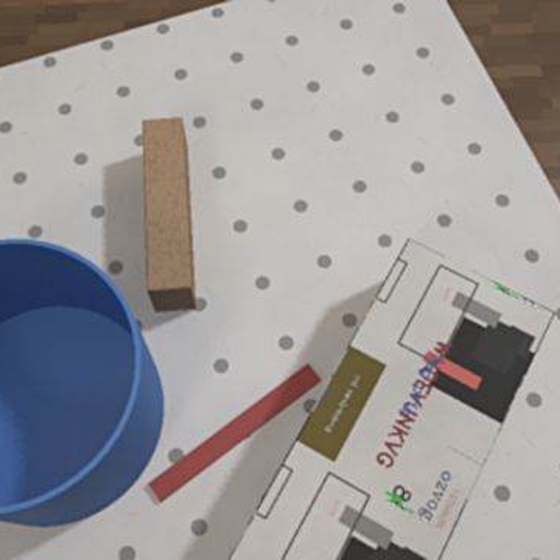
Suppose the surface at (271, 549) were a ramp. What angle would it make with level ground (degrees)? 0
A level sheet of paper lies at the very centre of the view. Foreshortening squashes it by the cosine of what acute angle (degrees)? 21
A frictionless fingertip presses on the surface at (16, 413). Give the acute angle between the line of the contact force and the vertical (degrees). 0
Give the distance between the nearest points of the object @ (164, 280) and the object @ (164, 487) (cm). 6
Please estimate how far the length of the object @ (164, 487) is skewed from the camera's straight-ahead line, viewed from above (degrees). 50
